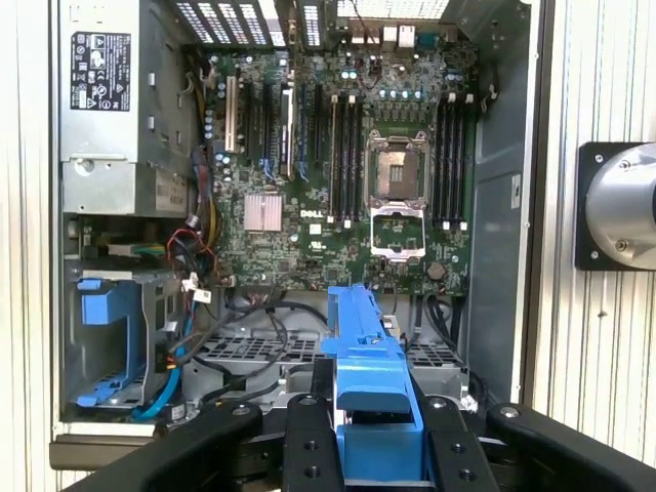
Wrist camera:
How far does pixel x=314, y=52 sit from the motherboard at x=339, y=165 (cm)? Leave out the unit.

13.8

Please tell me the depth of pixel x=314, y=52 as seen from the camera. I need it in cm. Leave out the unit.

48.2

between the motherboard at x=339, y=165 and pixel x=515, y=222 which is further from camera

motherboard at x=339, y=165

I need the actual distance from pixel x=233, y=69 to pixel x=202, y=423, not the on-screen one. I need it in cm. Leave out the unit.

47.0

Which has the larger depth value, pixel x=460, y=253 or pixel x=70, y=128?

pixel x=460, y=253

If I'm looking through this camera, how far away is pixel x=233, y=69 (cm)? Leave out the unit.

48.4

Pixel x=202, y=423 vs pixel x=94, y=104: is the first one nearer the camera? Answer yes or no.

yes

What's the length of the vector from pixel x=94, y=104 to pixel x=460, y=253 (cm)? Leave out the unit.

41.3

